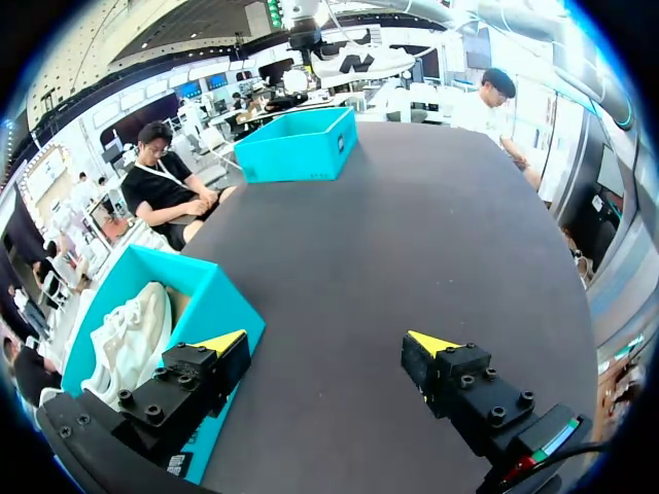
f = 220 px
- what depth is the spot at column 483, row 230 at
[A] 34in
[B] 14in
[C] 9in
[D] 22in
- [B]
- Find the distance between the spot at column 177, row 232 and the camera.
[A] 38in
[B] 21in
[C] 67in
[D] 12in
- [A]
- What margin of depth does the spot at column 204, row 101 have over the spot at column 278, row 135?
[A] 218in
[B] 137in
- [B]
- Which is the more distant of the spot at column 171, row 267 and the spot at column 368, row 257?
[A] the spot at column 368, row 257
[B] the spot at column 171, row 267
- [A]
- What's the z-distance of the spot at column 210, row 338 from the camera?
[A] 8in
[B] 13in
[C] 20in
- [A]
- Estimate the true distance between the spot at column 204, row 101 and the spot at column 171, row 267.
[A] 961in
[B] 135in
[C] 500in
[D] 260in
- [D]
